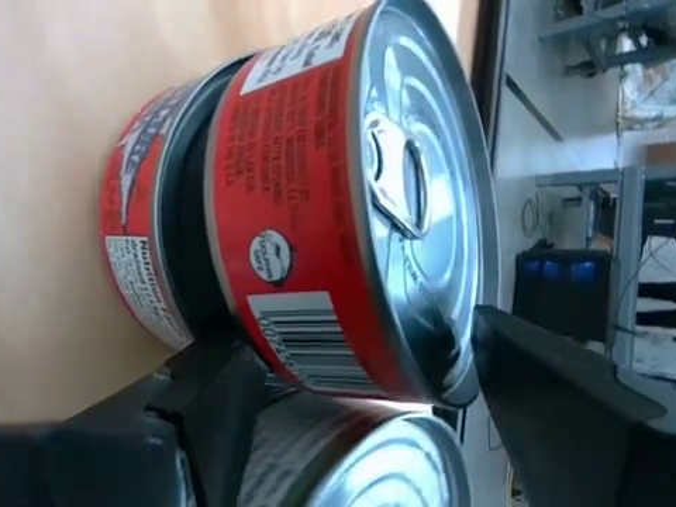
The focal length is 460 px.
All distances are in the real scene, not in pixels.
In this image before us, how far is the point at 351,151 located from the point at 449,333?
0.169ft

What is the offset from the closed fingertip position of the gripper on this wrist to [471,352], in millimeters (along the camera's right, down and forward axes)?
(27, 6, 2)

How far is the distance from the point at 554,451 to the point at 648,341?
10.001 ft

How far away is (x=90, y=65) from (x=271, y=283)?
78 mm

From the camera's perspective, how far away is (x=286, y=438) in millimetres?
95

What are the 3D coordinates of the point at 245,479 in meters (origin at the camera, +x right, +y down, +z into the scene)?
(-0.018, 0.045, 0.089)

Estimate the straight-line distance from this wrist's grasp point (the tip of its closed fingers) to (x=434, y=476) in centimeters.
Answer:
4.2

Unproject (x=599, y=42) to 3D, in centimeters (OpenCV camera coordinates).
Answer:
(172.5, -139.3, 309.2)

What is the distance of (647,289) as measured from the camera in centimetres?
263.5

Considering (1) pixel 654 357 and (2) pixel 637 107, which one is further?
(2) pixel 637 107

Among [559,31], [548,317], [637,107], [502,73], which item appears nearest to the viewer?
[502,73]

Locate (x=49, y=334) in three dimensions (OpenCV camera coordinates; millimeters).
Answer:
(-71, 20, 109)

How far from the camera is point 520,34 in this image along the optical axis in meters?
2.647

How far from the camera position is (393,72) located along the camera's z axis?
0.309 ft

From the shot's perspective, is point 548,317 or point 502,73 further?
point 548,317

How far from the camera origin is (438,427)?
115 mm

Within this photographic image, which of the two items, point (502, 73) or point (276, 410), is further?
point (502, 73)

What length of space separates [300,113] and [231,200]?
2.1cm

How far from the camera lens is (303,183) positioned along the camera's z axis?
0.255 ft

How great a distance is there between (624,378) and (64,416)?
0.122 metres

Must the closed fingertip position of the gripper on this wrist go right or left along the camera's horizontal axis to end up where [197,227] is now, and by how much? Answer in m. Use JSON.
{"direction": "left", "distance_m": 0.034}

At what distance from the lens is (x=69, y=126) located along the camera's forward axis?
0.358 feet

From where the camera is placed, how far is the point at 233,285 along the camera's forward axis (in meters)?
0.089

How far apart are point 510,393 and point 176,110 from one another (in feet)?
0.301

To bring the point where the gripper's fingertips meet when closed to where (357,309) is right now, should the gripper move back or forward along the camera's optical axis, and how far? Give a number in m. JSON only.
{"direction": "back", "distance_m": 0.030}

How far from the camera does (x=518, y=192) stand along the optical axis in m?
2.641

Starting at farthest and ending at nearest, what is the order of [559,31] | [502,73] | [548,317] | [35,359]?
[559,31] > [548,317] > [502,73] > [35,359]
